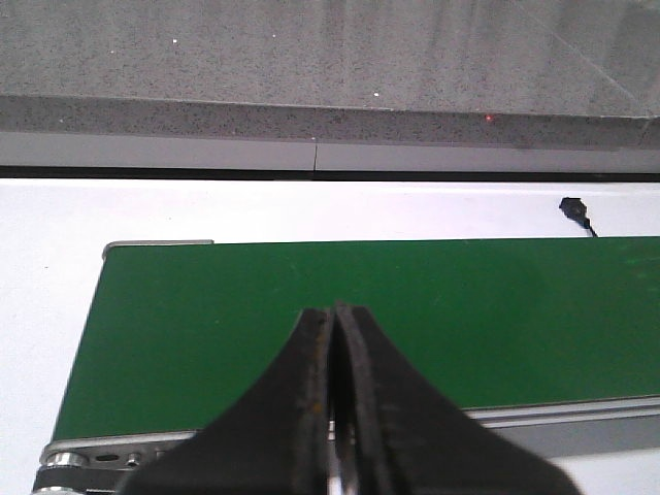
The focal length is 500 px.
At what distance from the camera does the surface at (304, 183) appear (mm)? It's about 584 millimetres away.
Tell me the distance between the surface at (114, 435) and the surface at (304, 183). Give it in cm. Roughly 36.1 centimetres in a straight line.
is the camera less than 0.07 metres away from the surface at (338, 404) no
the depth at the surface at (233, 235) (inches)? Its depth is about 19.9 inches.
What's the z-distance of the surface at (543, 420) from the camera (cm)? About 31.5 centimetres.
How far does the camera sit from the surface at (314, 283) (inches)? 14.7 inches.
